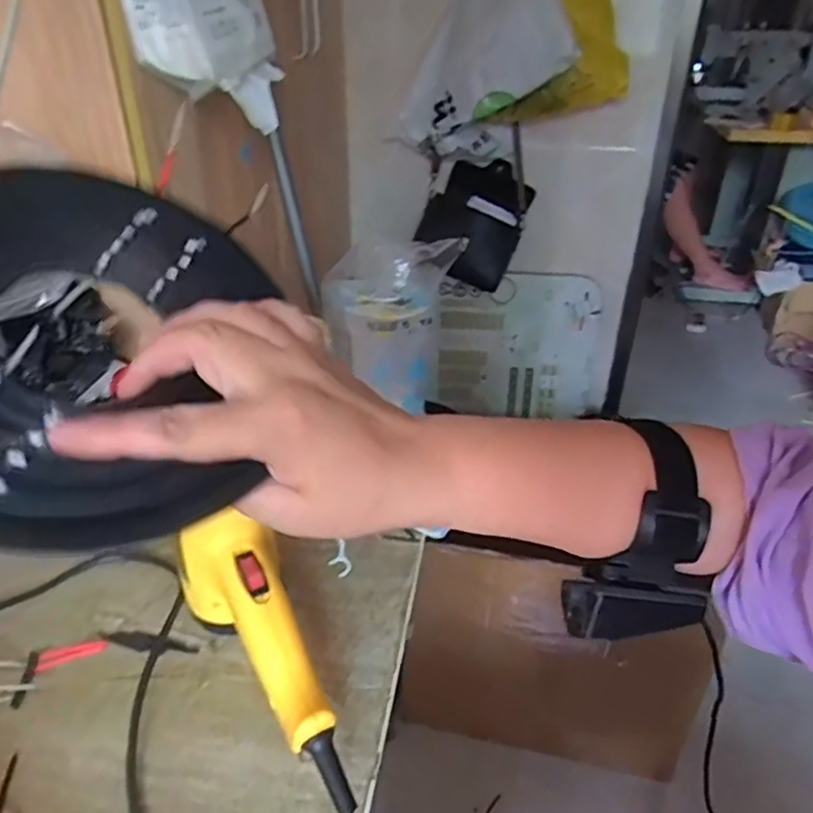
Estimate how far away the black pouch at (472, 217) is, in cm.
134.7
